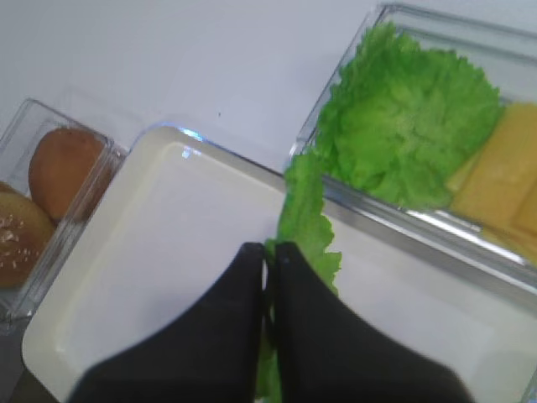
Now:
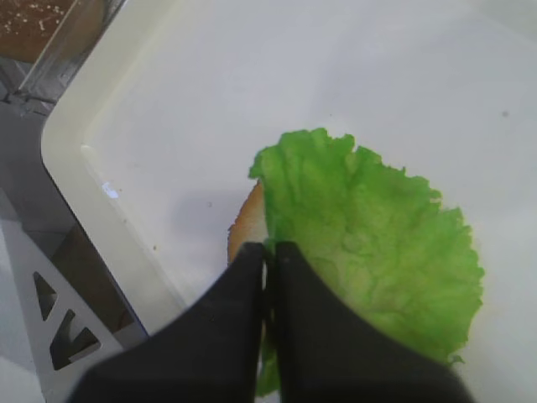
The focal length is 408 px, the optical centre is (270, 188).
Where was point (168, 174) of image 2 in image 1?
hidden
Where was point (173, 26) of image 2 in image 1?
[115, 243]
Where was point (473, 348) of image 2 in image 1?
out of view
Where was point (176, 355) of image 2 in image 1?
on the gripper
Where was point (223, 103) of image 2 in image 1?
[160, 294]
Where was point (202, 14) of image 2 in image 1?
[135, 233]
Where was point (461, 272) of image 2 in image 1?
hidden
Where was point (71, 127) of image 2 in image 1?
[45, 332]
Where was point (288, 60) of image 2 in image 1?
[198, 259]
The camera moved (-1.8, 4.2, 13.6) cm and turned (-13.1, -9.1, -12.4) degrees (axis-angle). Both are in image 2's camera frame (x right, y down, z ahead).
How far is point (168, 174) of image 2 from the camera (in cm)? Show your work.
Match in image 1: hidden, so can't triangulate
Estimated depth ≈ 25.6 cm
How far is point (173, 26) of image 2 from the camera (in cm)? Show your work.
Match in image 1: (115, 243)
Lens distortion: small
Without the rotation = (115, 243) rotated by (13.1, 9.1, 12.4) degrees = (187, 123)
Disparity in y = 123 - 26 = 97 px
Pixels from centre = 123 - 188 = -65 px
Depth = (focal length · move down - pixels from centre · move ahead) / disparity = (408 · 4.2 - (-65) · 13.6) / 97 = (1713.6 - (-884)) / 97 = 2597.6 / 97 = 26.8 cm
